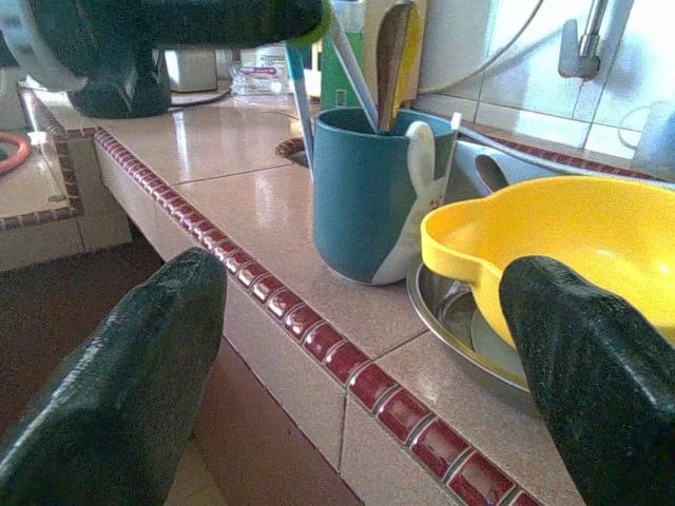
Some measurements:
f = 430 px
ok so point (509, 141) and point (366, 123), which one is further away from the camera in this shot
point (509, 141)
What is the direct line distance between point (619, 265) and point (573, 129), in inches? No need to be exact. Say it as you would aloud.
nineteen inches
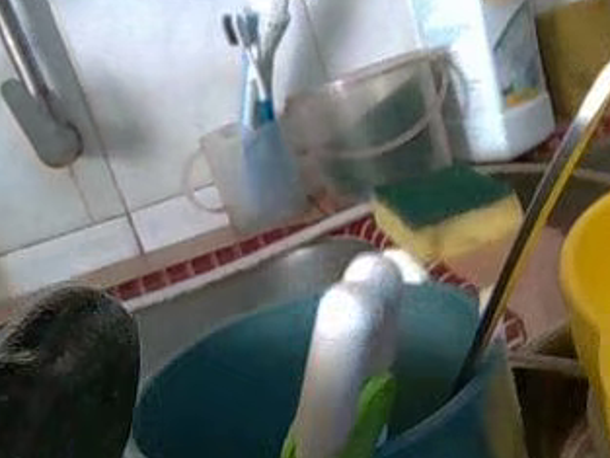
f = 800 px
ok so point (24, 69) and point (439, 293), which one is further away from the camera in this shot
point (24, 69)
What is the direct line distance between point (439, 293) and point (328, 248), in inches? No need to be exact. Say it as you would aloud.
fifteen inches
